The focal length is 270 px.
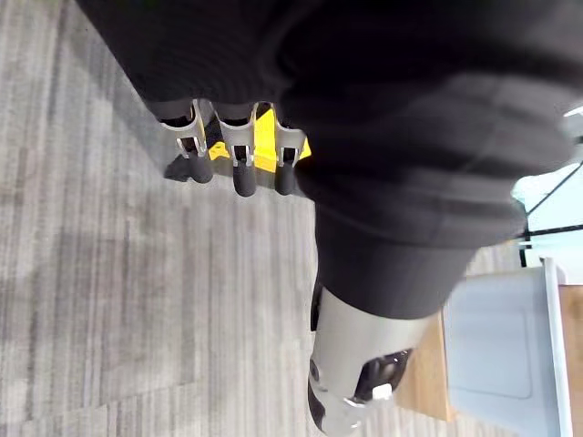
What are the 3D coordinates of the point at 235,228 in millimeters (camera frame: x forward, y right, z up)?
(700, -157, 0)

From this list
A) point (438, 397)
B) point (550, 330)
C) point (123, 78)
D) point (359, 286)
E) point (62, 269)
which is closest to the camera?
point (359, 286)

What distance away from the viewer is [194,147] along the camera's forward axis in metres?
0.14

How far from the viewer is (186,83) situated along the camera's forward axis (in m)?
0.06

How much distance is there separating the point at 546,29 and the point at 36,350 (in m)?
0.65

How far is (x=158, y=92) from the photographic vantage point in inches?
2.80

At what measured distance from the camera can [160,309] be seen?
1.851 feet

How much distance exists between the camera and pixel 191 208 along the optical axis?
25.21 inches

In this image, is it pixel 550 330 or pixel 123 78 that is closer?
pixel 123 78

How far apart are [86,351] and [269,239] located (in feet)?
1.45

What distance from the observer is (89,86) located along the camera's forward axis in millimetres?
553

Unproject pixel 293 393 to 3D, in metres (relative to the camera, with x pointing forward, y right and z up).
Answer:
(0.722, -0.008, -0.434)

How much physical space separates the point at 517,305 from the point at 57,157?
4.087ft

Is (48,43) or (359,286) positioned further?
(48,43)

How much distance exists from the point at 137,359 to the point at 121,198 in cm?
31.3

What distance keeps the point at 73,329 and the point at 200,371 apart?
9.89 inches

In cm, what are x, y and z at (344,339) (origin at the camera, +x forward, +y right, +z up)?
(6.5, 1.1, -2.6)

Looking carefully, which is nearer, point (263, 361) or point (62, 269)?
point (62, 269)

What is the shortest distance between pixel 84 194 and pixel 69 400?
35.6cm

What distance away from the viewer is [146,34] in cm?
5.1

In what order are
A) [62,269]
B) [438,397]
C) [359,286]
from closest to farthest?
[359,286] < [62,269] < [438,397]

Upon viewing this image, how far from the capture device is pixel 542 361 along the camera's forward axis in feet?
2.61

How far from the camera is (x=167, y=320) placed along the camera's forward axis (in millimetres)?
568
